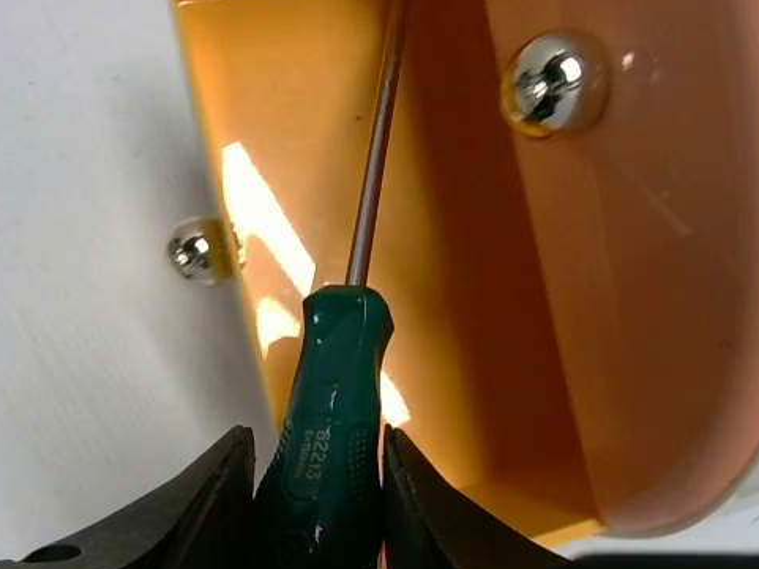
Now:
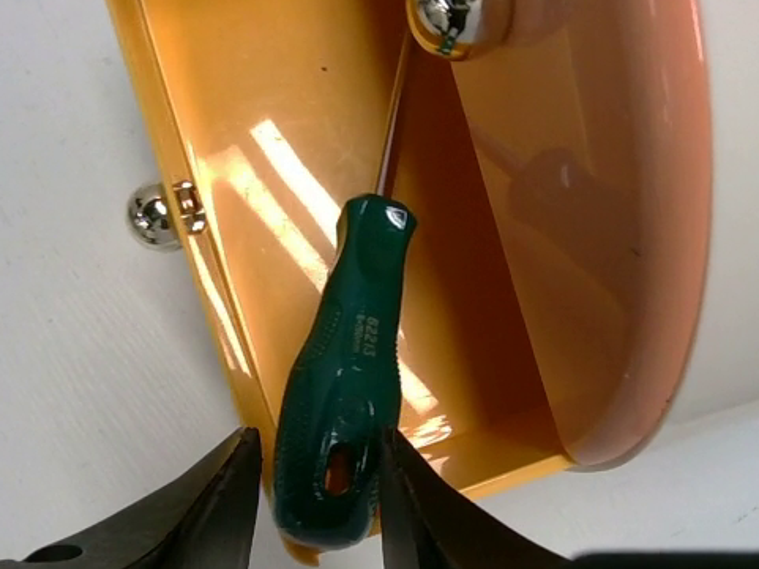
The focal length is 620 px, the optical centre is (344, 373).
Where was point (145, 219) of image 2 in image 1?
[185, 256]
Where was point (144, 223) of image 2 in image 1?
[183, 259]
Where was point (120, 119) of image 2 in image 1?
[126, 138]
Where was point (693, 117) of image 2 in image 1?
out of view
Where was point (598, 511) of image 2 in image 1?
hidden
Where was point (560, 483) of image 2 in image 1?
hidden
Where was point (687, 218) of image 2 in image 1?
out of view
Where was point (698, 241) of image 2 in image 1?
out of view
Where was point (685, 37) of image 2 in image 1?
out of view
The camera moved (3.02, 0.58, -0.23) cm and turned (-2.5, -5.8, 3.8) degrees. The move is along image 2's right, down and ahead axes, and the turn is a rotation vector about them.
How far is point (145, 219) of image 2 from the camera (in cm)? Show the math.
Match in image 1: (185, 256)
Lens distortion: small
Without the rotation = (185, 256) rotated by (2.5, 5.8, -3.8) degrees = (241, 239)
Disparity in x = 241 − 145 = 96 px
Pixels from centre = 241 − 344 = -103 px
Depth = (focal length × move right − pixels from centre × move ahead) / disparity = (620 × 3.02 − (-103) × (-0.23)) / 96 = (1872.4 − 23.69) / 96 = 1848.71 / 96 = 19.3 cm
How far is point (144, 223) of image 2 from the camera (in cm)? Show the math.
Match in image 1: (183, 259)
Lens distortion: small
Without the rotation = (183, 259) rotated by (2.5, 5.8, -3.8) degrees = (239, 242)
Disparity in x = 239 − 144 = 95 px
Pixels from centre = 239 − 344 = -105 px
Depth = (focal length × move right − pixels from centre × move ahead) / disparity = (620 × 3.02 − (-105) × (-0.23)) / 95 = (1872.4 − 24.15) / 95 = 1848.25 / 95 = 19.5 cm
